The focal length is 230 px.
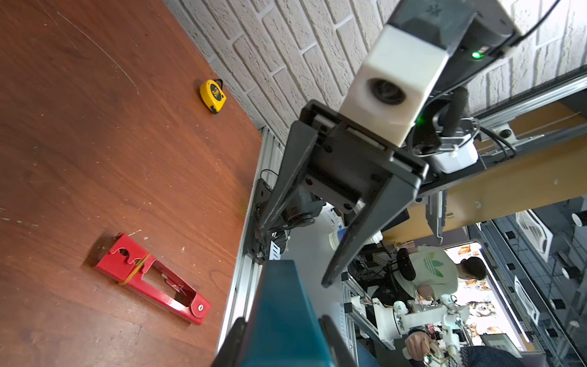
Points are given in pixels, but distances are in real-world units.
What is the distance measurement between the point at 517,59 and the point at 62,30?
926 mm

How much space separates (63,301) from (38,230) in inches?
2.65

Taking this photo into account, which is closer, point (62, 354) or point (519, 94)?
point (62, 354)

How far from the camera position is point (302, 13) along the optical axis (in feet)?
1.780

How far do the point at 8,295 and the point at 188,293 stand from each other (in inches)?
6.32

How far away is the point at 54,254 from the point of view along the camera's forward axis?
0.213 meters

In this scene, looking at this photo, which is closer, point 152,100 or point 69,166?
point 69,166

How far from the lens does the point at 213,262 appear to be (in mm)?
371

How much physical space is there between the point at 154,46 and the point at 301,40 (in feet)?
1.072

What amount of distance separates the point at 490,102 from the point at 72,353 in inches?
38.73

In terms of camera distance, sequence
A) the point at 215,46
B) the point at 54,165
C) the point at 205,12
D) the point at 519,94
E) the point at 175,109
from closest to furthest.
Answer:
the point at 54,165 → the point at 175,109 → the point at 205,12 → the point at 215,46 → the point at 519,94

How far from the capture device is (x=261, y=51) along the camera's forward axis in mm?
599

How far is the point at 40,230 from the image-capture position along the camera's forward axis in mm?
211

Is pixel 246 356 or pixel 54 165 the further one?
pixel 54 165

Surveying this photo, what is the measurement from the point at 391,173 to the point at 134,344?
0.997 ft

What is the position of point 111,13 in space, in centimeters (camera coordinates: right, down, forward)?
(-28.8, -25.2, 36.6)

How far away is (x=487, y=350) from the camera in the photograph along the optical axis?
1009 mm

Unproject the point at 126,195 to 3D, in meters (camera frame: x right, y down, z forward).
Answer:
(-0.212, 0.014, 0.289)

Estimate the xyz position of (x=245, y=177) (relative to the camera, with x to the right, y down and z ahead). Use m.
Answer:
(-0.110, -0.012, 0.526)

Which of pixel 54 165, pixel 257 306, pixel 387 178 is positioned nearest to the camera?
pixel 257 306

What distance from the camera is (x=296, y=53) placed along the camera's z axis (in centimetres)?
60.1

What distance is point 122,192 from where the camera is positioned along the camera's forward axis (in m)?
0.286

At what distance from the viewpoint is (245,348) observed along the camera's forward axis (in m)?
0.062
